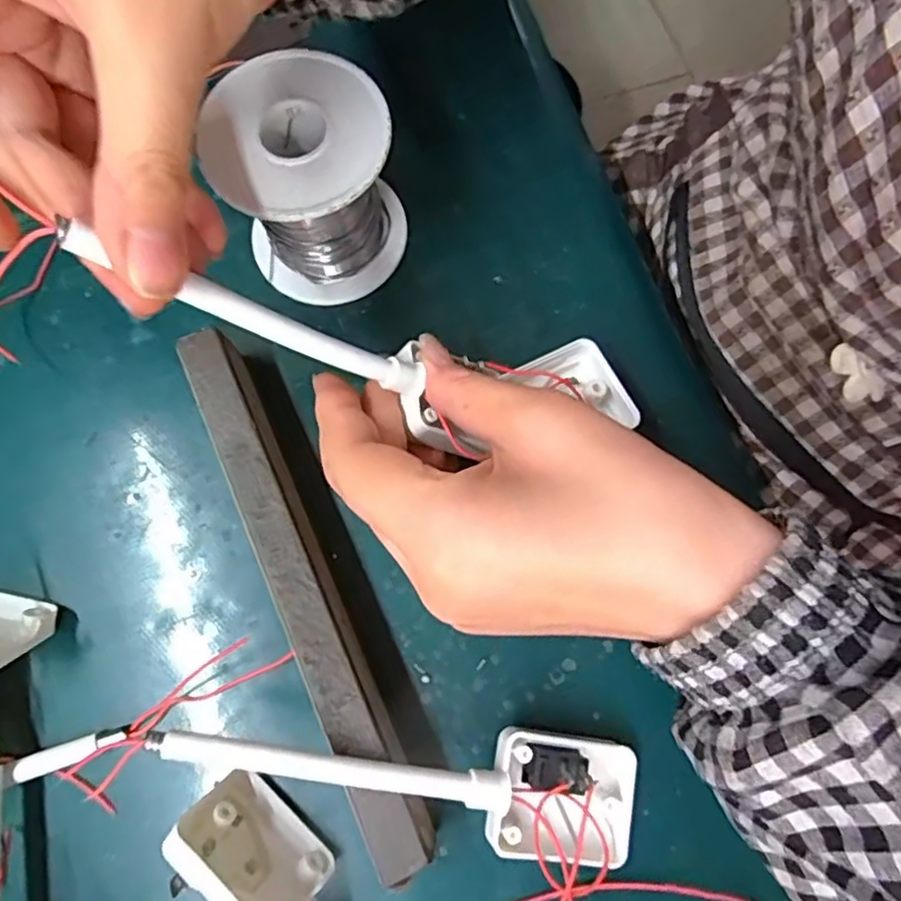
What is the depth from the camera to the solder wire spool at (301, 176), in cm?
24.6
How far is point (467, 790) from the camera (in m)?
0.20
